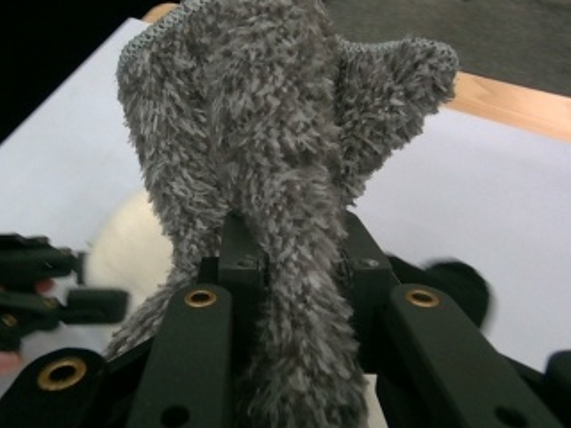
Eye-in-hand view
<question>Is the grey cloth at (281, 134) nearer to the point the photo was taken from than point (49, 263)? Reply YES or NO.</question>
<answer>YES</answer>
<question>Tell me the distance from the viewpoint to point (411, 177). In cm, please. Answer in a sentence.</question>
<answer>The camera sees point (411, 177) at a depth of 33.0 cm.</answer>
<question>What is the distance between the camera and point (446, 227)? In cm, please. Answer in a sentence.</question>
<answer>From where the picture was taken, point (446, 227) is about 30.5 cm away.</answer>
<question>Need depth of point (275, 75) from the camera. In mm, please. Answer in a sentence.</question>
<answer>The distance between the lens and point (275, 75) is 90 mm.</answer>
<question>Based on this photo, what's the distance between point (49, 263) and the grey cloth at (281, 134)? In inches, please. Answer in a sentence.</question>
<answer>The estimated distance from the grey cloth at (281, 134) to point (49, 263) is 8.8 in.</answer>
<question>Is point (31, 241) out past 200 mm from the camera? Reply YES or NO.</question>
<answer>YES</answer>
